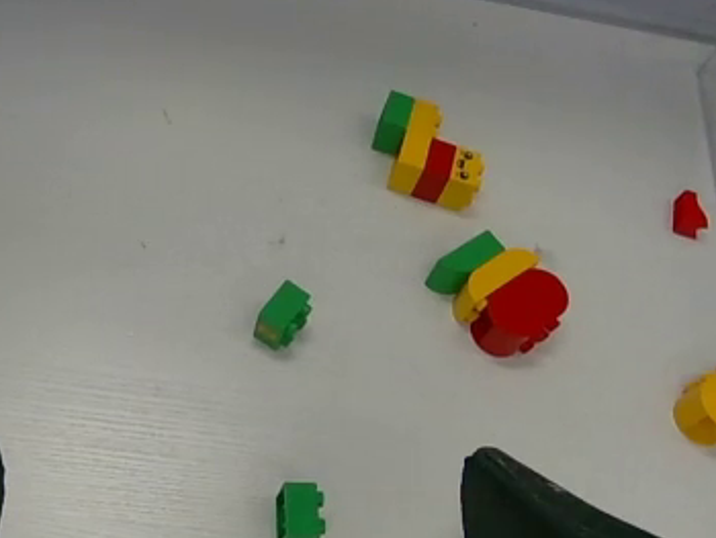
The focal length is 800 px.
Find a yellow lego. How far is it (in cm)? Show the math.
Position in the image: (498, 271)
Edge pixels: (455, 312), (526, 250)
Span in pixels = √((526 - 455)² + (312 - 250)²) = 94 px
Actual span ≈ 6.3 cm
Distance = focal length × actual span / span in pixels = 800 × 6.3 / 94 = 53.6 cm
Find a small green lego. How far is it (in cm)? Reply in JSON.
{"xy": [301, 526], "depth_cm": 44.1}
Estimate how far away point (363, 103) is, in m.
0.617
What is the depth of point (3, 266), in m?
0.520
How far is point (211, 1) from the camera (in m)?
0.643
